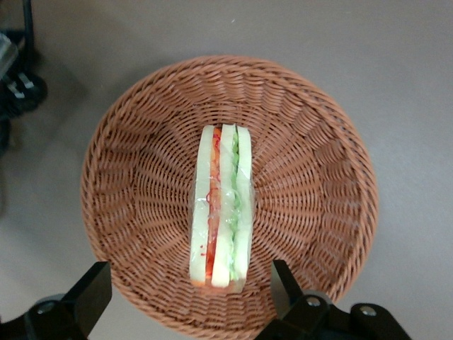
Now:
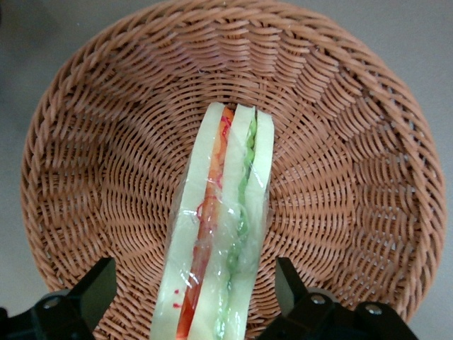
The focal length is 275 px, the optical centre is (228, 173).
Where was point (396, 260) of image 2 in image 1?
[351, 213]
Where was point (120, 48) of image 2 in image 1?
[139, 101]
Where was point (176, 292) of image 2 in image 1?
[201, 246]
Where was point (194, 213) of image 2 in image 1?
[204, 199]
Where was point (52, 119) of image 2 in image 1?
[99, 156]
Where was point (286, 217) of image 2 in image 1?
[272, 198]
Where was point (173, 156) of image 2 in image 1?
[184, 168]
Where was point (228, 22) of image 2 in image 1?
[206, 73]
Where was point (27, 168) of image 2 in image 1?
[84, 193]
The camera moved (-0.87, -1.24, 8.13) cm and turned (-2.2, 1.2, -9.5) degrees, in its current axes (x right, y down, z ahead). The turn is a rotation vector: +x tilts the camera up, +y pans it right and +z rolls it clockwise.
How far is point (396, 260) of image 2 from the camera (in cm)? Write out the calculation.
Same point in image 1: (351, 213)
Lens distortion: small
With the camera's turn undone = (351, 213) rotated by (2.2, -1.2, 9.5) degrees = (336, 221)
Parallax in x = 336 − 396 = -60 px
Pixels from centre = 336 − 228 = 108 px
Depth = (focal length × move right − pixels from centre × move ahead) / parallax = (275 × (-0.87) − 108 × 8.13) / (-60) = (-239.25 − 878.04) / (-60) = -1117.29 / (-60) = 18.6 cm
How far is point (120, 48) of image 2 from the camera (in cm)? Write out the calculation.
Same point in image 1: (139, 101)
Lens distortion: small
With the camera's turn undone = (139, 101) rotated by (2.2, -1.2, 9.5) degrees = (146, 75)
Parallax in y = 75 − 48 = 27 px
Pixels from centre = 75 − 173 = -98 px
Depth = (focal length × move down − pixels from centre × move ahead) / parallax = (275 × (-1.24) − (-98) × 8.13) / 27 = (-341 − (-796.74)) / 27 = 455.74 / 27 = 16.9 cm
